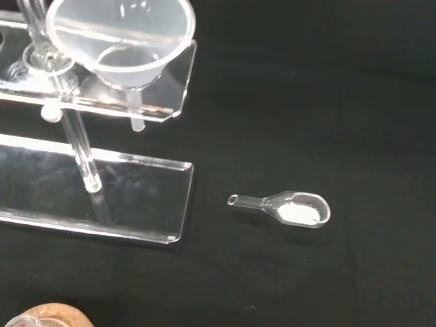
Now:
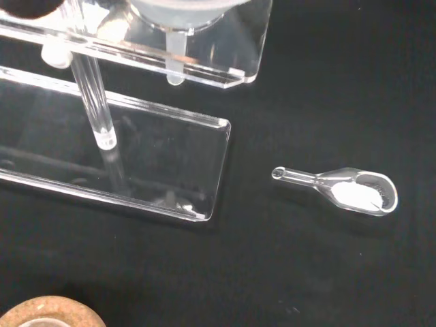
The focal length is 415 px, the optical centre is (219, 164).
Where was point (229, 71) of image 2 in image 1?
[164, 110]
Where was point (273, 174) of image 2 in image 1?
[229, 201]
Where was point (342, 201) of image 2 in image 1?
[286, 219]
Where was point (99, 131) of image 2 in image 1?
[86, 175]
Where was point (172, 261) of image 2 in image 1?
[149, 276]
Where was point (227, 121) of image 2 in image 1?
[190, 164]
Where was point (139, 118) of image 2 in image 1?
[119, 167]
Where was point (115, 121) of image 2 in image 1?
[100, 170]
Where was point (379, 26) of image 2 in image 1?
[309, 84]
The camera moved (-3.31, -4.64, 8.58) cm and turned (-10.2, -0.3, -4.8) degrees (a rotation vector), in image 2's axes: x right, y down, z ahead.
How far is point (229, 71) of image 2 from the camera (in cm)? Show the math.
Match in image 1: (164, 110)
Lens distortion: small
Without the rotation = (164, 110) rotated by (10.2, 0.3, 4.8) degrees = (172, 28)
Parallax in x = 172 - 229 = -57 px
Pixels from centre = 172 - 219 = -47 px
Depth = (focal length × move right - pixels from centre × move ahead) / parallax = (415 × (-3.31) - (-47) × 8.58) / (-57) = (-1373.65 - (-403.26)) / (-57) = -970.39 / (-57) = 17.0 cm
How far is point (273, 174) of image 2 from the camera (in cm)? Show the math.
Match in image 1: (229, 201)
Lens distortion: small
Without the rotation = (229, 201) rotated by (10.2, 0.3, 4.8) degrees = (231, 128)
Parallax in y = 128 - 174 = -46 px
Pixels from centre = 128 - 164 = -36 px
Depth = (focal length × move down - pixels from centre × move ahead) / parallax = (415 × (-4.64) - (-36) × 8.58) / (-46) = (-1925.6 - (-308.88)) / (-46) = -1616.72 / (-46) = 35.1 cm
